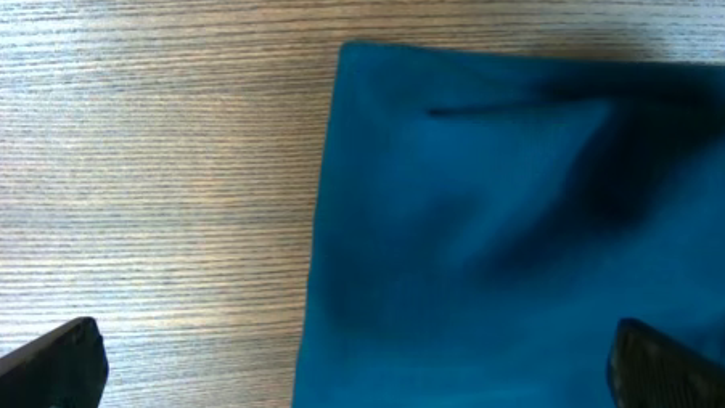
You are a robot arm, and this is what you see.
**Question:** To get my fingers lined up with the blue cloth at (561, 196), which way and how far do I move sideways, in cm?
**Answer:** Just about 8.3 cm to the right.

**Question:** Tell me how much farther the gripper must advance to line up with the blue cloth at (561, 196). I need it in cm.
**Answer:** The blue cloth at (561, 196): 11.4 cm.

